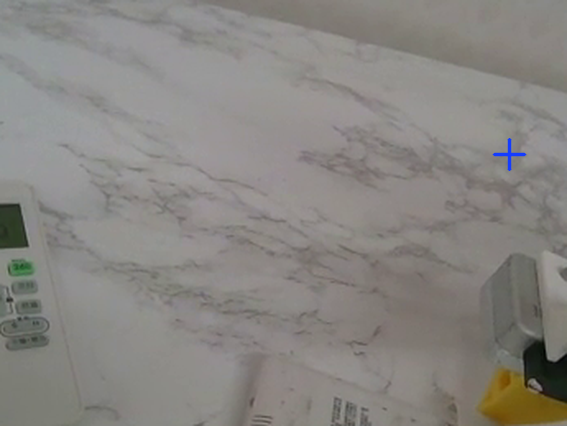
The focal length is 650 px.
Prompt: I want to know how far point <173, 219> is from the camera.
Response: 367 mm.

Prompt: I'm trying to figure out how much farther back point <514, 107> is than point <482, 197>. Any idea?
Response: 131 mm.

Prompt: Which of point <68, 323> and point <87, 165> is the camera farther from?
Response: Point <87, 165>.

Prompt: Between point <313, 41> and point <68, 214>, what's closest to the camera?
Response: Point <68, 214>.

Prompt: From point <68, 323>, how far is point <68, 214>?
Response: 67 mm.

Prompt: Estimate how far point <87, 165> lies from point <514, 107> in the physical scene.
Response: 432 mm.

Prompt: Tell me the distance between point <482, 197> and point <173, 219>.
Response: 255 mm.

